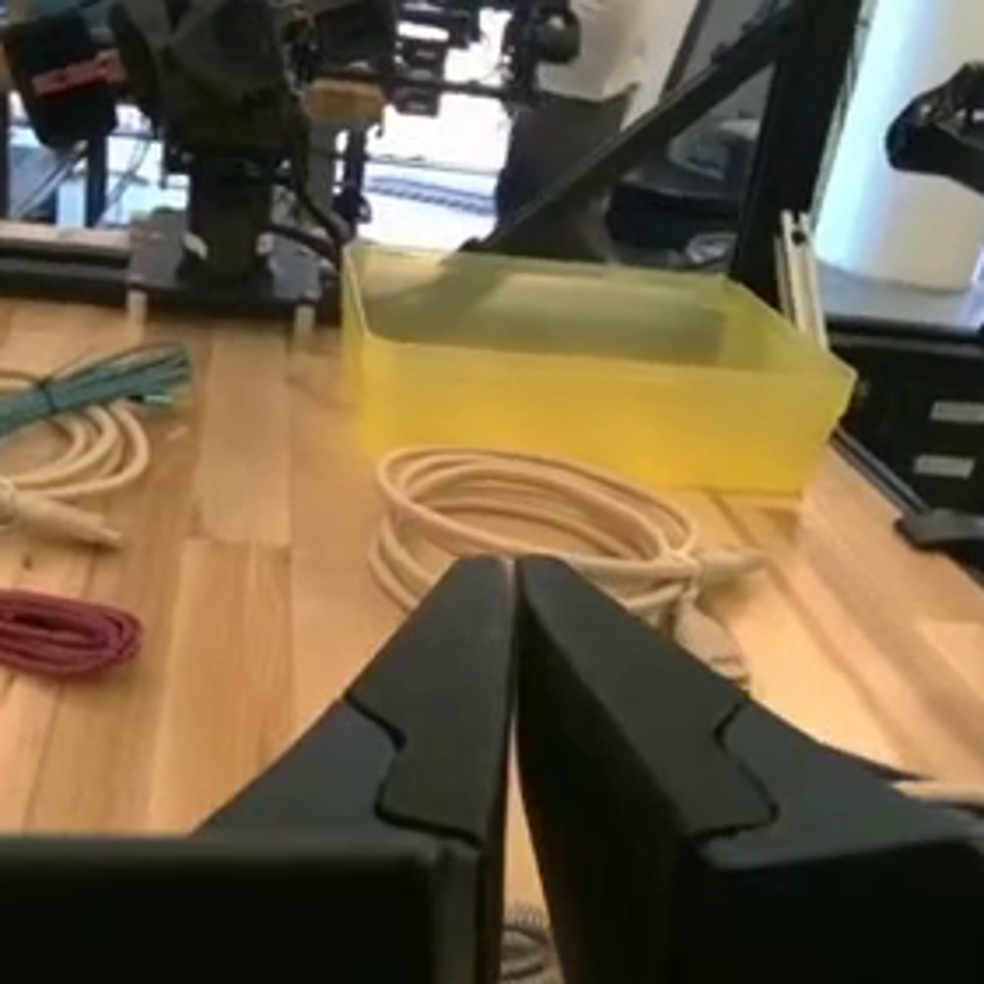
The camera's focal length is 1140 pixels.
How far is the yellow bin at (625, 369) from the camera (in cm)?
57.0
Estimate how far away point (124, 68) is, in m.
0.562
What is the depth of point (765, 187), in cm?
75.4
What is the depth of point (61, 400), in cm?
56.0
